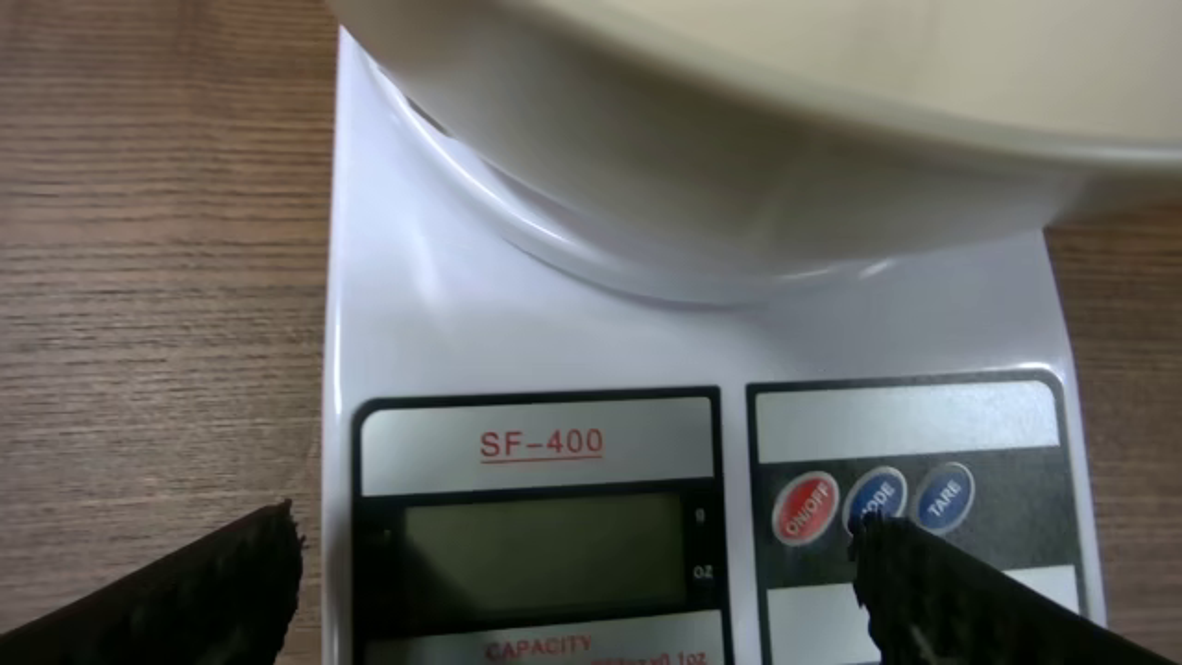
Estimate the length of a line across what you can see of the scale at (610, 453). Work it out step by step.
Actual span ~ 15.0 cm
Edge pixels: (326, 347), (1070, 354)
Span in pixels = sqrt((1070 - 326)**2 + (354 - 347)**2) = 744 px
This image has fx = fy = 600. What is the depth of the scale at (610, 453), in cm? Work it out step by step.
Depth = focal length * actual span / span in pixels = 600 * 15.0 / 744 = 12.1 cm
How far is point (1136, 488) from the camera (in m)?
0.145
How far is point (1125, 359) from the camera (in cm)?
15.2
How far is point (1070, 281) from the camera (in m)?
0.156
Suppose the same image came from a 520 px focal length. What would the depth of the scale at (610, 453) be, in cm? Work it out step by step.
Depth = focal length * actual span / span in pixels = 520 * 15.0 / 744 = 10.5 cm
